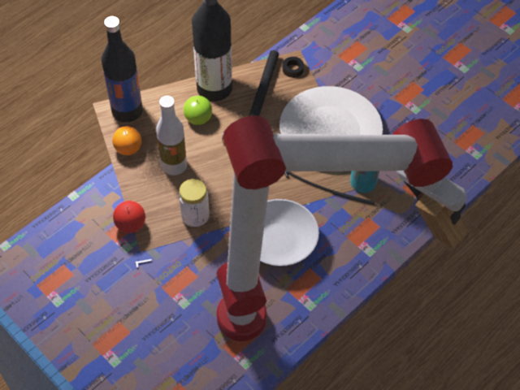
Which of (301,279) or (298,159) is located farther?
(301,279)

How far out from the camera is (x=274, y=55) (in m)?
2.277

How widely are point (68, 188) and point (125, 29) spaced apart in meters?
0.734

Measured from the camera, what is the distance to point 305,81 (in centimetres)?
226.5

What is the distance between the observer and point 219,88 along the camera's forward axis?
2.191m

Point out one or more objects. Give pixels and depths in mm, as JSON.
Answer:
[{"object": "bottle", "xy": [121, 75], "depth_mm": 2049}]

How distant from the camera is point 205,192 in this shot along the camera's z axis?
195.3 centimetres

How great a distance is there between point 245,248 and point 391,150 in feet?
1.031

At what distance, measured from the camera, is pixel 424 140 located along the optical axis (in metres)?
1.508

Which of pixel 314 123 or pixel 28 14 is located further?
pixel 28 14

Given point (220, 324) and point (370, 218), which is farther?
point (370, 218)

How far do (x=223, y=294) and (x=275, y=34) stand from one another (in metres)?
1.853

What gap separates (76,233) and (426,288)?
1266 millimetres

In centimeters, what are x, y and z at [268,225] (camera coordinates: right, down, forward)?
(1.9, 6.8, 203.0)

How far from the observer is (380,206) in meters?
2.065

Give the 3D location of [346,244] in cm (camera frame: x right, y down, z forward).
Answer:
(19.0, 11.0, 201.0)

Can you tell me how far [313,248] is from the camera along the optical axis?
1958mm

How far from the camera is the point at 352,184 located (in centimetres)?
207.8
